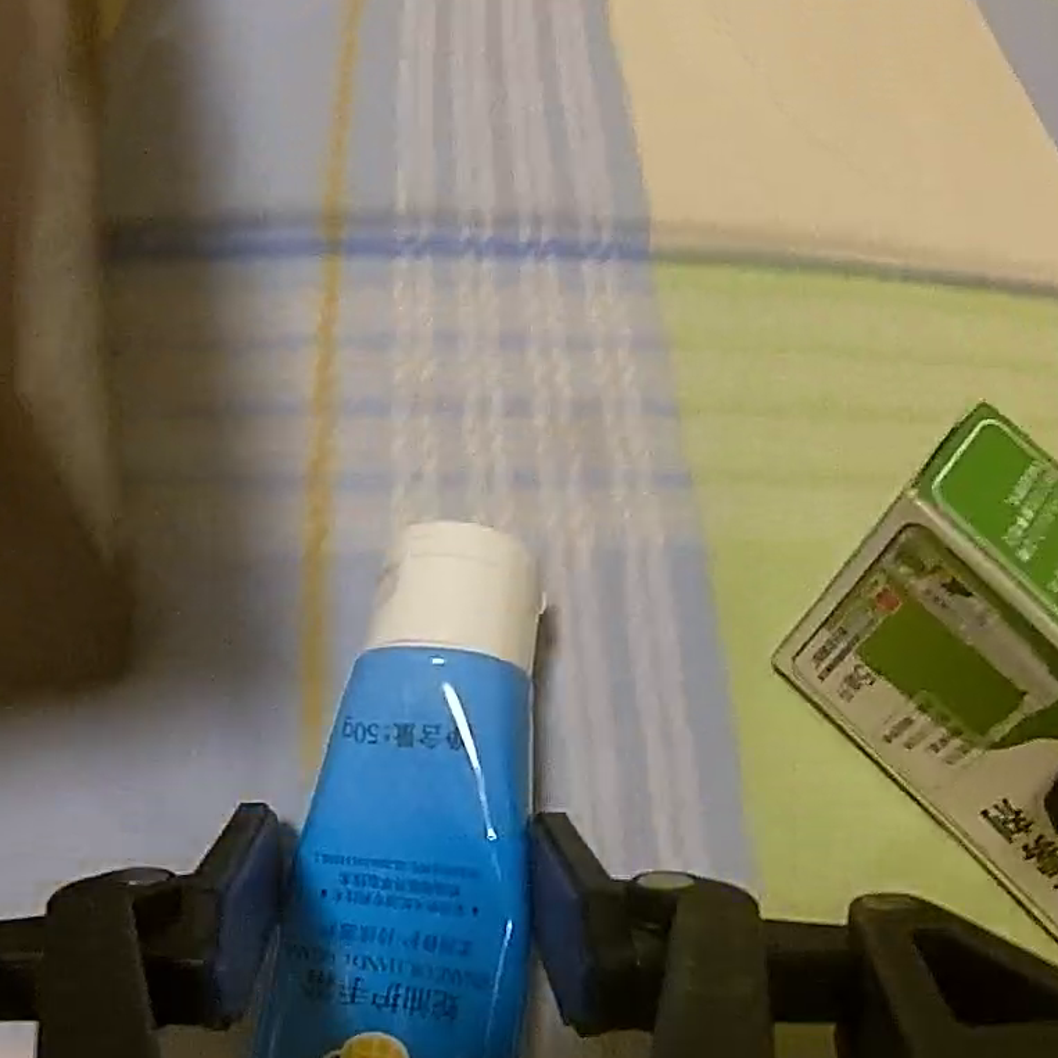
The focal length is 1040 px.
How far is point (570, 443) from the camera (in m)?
0.207
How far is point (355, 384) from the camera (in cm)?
21.1
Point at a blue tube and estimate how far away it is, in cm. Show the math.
Position in the image: (418, 814)
Endpoints: (309, 810), (530, 837)
Size in pixels = sqrt((530 - 309)**2 + (837 - 810)**2) = 223 px
Physical size ~ 3.3 cm
Depth = focal length * physical size / size in pixels = 1040 * 3.3 / 223 = 15.4 cm
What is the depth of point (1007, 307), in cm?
23.0
